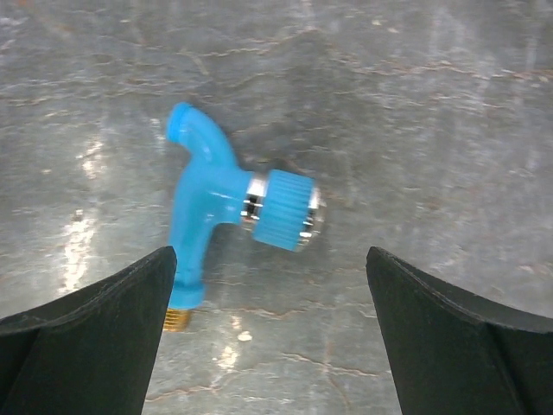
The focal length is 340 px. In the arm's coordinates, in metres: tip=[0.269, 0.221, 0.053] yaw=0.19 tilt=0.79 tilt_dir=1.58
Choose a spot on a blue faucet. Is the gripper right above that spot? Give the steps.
Blue faucet: pixel (279, 205)
Where the gripper would land: (265, 248)
Offset right in the picture: about 0.005 m
Offset up in the picture: about 0.021 m
Picture right, in the arm's axes = (cos(yaw), sin(yaw)) = (cos(0.19), sin(0.19)) = (0.982, 0.189)
Picture up, in the arm's axes = (-sin(yaw), cos(yaw)) = (-0.189, 0.982)
Move = offset right * picture right + offset up * picture up = 0.005 * (0.982, 0.189) + 0.021 * (-0.189, 0.982) = (0.001, 0.022) m
Target = tip + move = (0.269, 0.221) + (0.001, 0.022) = (0.270, 0.243) m
Distance to move = sqrt(0.001^2 + 0.022^2) = 0.022 m
Lined up (within 0.02 m)? 0.022 >= 0.02, so no
